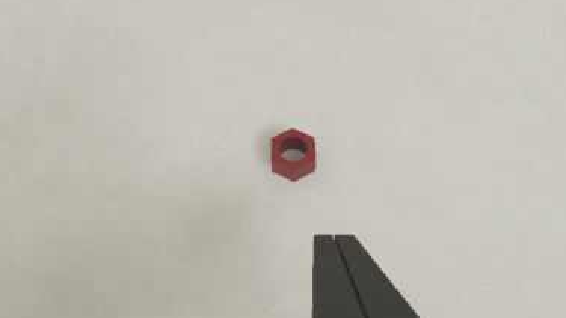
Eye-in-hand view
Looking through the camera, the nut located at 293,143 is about 19.9 cm away.
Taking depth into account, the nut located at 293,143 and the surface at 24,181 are 12.4 cm apart.
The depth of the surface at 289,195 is 19.0 cm.
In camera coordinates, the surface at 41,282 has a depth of 17.2 cm.
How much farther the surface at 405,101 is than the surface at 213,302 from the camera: 4.8 cm.
